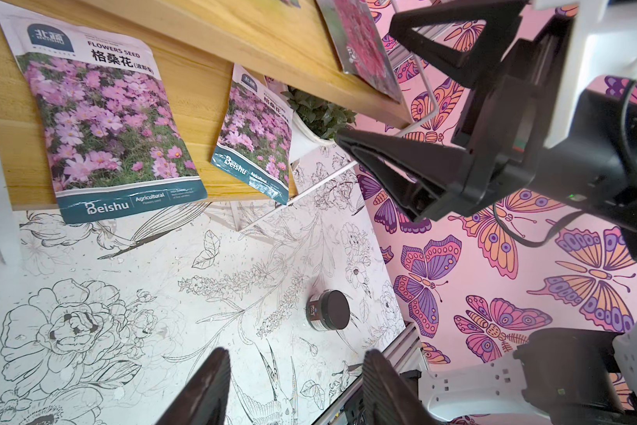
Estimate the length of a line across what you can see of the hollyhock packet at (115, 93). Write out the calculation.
True size ≈ 10.9 cm
Opposite edges: (41, 118), (160, 79)
Apparent size = √((160 - 41)² + (118 - 79)²) = 125 px
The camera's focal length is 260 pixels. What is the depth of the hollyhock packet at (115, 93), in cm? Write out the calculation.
Distance = focal length × true size / apparent size = 260 × 10.9 / 125 = 22.7 cm
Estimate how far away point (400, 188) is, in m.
0.180
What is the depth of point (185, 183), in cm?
25.0
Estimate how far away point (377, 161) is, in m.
0.176
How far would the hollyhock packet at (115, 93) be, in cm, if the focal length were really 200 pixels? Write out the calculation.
Distance = focal length × true size / apparent size = 200 × 10.9 / 125 = 17.4 cm
